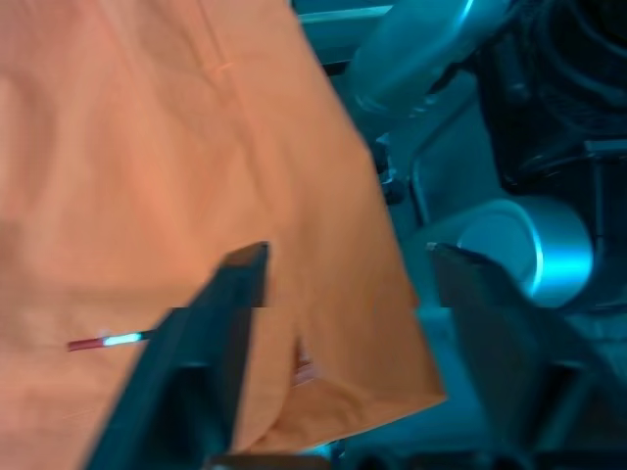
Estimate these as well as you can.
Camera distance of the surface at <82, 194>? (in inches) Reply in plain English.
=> The estimated depth of the surface at <82, 194> from the camera is 7.3 in.
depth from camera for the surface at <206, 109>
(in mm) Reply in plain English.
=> Along the camera's viewing axis, the surface at <206, 109> is 185 mm out.
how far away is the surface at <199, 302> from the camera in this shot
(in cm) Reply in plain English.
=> The z-distance from the camera to the surface at <199, 302> is 7.9 cm.
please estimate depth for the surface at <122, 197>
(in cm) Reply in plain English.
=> From the lens, the surface at <122, 197> is about 18.2 cm away.
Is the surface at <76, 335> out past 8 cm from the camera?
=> yes
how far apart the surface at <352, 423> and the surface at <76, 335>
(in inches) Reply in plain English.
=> The surface at <76, 335> lies at a distance from the surface at <352, 423> of about 4.9 in.
